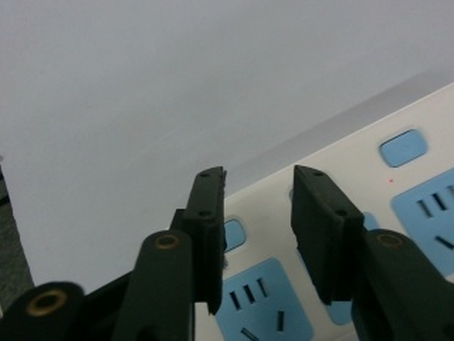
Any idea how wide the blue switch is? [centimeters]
1.2
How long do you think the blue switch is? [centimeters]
1.9
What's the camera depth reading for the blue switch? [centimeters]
12.7
